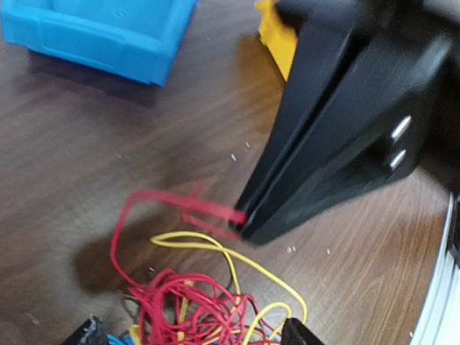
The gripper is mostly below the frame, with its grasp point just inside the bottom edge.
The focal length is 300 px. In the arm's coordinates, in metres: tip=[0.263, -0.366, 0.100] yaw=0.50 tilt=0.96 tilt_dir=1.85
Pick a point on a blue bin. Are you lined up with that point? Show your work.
Blue bin: pixel (114, 17)
Where the gripper would land if lowered straight down: (159, 333)
Error right in the picture ≈ -0.068 m
Error up in the picture ≈ 0.297 m
Picture right, in the arm's axes = (cos(yaw), sin(yaw)) = (cos(0.50), sin(0.50)) = (0.878, 0.479)
Picture up, in the arm's axes = (-sin(yaw), cos(yaw)) = (-0.479, 0.878)
Move = error right × picture right + error up × picture up = -0.068 × (0.878, 0.479) + 0.297 × (-0.479, 0.878) = (-0.202, 0.228) m
Goal = tip + move = (0.263, -0.366) + (-0.202, 0.228) = (0.061, -0.138) m
Distance to move = √((-0.202)² + 0.228²) = 0.305 m
Lined up (within 0.02 m)? 0.305 ≥ 0.02, so no
